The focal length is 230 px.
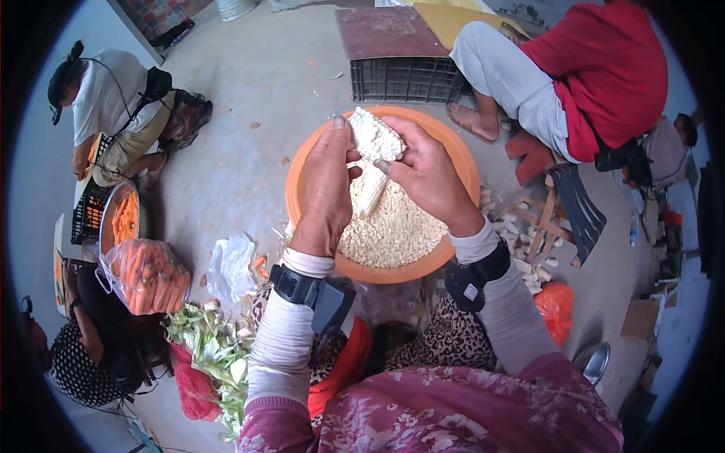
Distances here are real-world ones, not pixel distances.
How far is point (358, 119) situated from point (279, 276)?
195 millimetres

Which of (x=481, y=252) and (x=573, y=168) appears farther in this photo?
(x=573, y=168)

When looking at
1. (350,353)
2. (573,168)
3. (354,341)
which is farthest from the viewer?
(573,168)

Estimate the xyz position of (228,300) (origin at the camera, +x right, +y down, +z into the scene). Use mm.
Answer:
(-492, 289, 706)

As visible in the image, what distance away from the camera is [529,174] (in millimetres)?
729

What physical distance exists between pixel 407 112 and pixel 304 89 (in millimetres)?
542

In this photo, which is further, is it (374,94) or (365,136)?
(374,94)

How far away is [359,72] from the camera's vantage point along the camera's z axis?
0.713 m

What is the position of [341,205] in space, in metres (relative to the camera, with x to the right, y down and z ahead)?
(-0.024, -0.015, 0.243)

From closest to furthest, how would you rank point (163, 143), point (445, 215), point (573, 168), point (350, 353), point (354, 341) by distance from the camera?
point (445, 215) → point (350, 353) → point (354, 341) → point (573, 168) → point (163, 143)

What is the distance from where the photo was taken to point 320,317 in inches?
9.11

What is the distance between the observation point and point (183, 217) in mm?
782

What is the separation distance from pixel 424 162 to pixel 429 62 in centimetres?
65.1

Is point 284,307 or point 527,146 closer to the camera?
point 284,307

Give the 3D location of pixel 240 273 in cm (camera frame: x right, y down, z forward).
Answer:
(-44.0, 18.8, 73.3)

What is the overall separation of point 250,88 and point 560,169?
129.4 centimetres

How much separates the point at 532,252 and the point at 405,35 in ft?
2.791

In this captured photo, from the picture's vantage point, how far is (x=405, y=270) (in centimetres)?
61.8

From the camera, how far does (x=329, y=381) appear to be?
0.311 metres

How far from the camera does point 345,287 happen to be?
22.4 centimetres

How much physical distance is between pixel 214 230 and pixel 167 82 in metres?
0.737

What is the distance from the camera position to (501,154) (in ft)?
2.641

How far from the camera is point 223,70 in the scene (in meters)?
0.932
